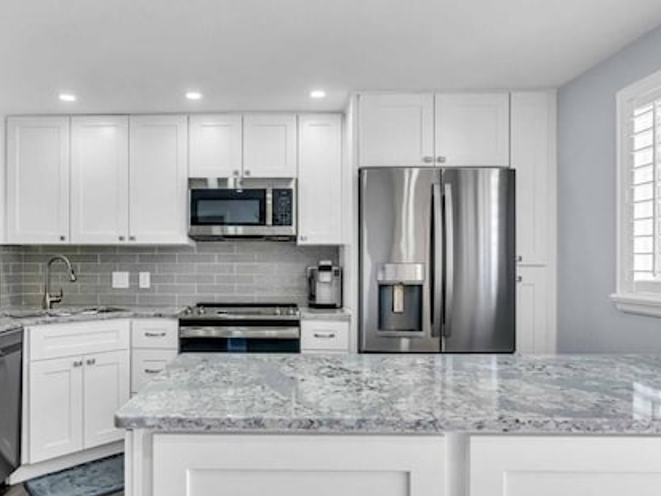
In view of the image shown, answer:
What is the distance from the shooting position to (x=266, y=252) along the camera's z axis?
3824 millimetres

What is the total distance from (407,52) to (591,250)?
4.93ft

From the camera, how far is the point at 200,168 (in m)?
3.47

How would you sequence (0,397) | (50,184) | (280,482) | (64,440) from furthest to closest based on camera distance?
(50,184) → (64,440) → (0,397) → (280,482)

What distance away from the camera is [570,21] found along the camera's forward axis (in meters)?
2.40

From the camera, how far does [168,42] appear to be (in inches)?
93.1

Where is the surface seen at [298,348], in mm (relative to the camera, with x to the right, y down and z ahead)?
(-220, 656, 3205)

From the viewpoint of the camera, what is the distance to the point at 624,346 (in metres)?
2.68

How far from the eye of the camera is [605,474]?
1117 mm

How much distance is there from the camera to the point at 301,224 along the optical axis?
351cm

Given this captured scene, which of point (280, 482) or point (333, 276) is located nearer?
point (280, 482)

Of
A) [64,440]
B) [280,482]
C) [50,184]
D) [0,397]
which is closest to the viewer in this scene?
[280,482]

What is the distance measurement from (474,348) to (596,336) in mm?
636

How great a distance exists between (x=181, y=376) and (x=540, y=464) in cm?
90

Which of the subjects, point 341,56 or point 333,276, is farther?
point 333,276

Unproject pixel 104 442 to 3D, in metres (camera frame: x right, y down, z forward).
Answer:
(-1.45, 1.25, 2.96)

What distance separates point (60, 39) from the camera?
2.26 m

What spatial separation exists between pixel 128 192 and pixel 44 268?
1.01 m

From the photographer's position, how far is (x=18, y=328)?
8.27ft

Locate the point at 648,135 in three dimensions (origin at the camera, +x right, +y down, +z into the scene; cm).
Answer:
(146, -52, 253)

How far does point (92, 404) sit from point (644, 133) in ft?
11.0

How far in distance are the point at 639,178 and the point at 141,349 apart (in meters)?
2.93

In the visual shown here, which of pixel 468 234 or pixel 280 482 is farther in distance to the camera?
pixel 468 234
